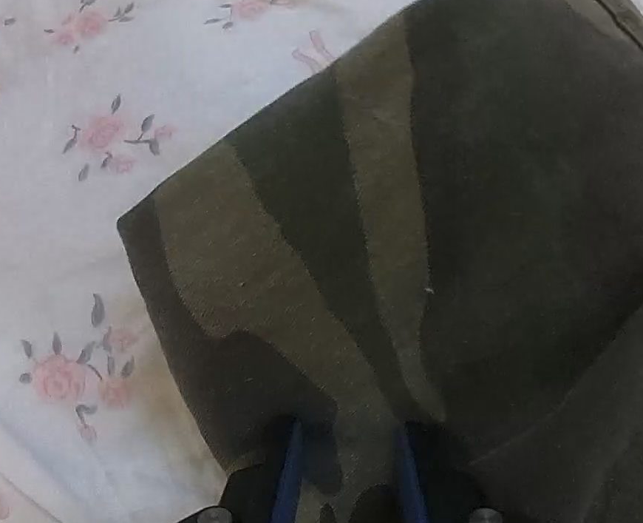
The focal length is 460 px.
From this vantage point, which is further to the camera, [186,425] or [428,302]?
[186,425]

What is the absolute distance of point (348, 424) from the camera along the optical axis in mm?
111

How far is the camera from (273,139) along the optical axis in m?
0.121

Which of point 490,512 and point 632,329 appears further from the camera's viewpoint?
point 632,329

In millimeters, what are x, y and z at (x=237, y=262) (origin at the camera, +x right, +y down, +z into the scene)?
(-22, 0, 120)

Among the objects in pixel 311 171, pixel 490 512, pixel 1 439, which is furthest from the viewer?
pixel 1 439

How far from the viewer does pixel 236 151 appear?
4.89 inches

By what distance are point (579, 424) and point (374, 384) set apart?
0.052 m

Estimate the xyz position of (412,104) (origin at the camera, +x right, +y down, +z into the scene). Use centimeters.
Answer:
(2.3, -4.1, 11.1)

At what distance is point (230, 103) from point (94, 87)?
7.7 centimetres

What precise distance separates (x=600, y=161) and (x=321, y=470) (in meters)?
0.108

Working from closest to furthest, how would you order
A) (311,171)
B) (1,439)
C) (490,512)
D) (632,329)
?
(490,512) → (632,329) → (311,171) → (1,439)

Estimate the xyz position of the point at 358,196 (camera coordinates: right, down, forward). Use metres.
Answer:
(0.009, -0.016, 0.113)

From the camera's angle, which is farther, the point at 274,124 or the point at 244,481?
the point at 274,124

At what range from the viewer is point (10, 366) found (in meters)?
0.150

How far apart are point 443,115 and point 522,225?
33 millimetres

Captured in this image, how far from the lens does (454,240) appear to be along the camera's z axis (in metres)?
0.105

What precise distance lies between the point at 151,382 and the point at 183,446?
25 mm

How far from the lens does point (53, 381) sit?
0.488 feet

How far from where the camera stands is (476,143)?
0.105 meters

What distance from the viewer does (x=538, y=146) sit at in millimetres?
100

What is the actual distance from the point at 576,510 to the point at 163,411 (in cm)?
13.1

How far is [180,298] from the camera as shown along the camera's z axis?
0.406ft
